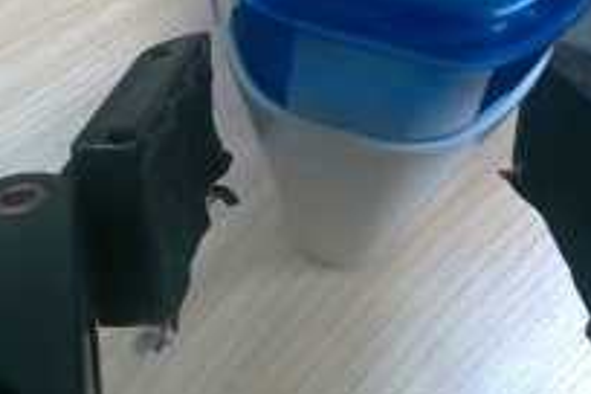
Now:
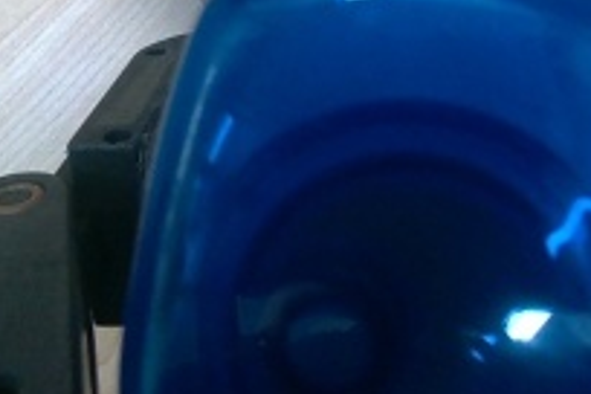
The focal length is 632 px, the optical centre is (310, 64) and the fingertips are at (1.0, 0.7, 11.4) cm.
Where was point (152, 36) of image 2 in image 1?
[161, 41]
